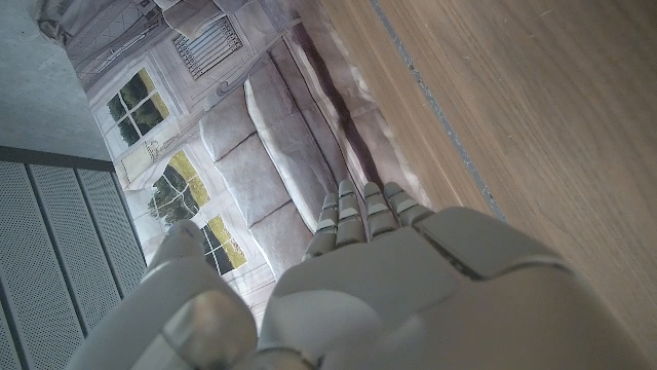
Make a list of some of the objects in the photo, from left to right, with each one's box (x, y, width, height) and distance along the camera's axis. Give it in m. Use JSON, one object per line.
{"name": "grey perforated metal panel", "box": [30, 165, 90, 166], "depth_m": 1.087}
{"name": "grey perforated metal panel", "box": [78, 170, 68, 126], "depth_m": 1.276}

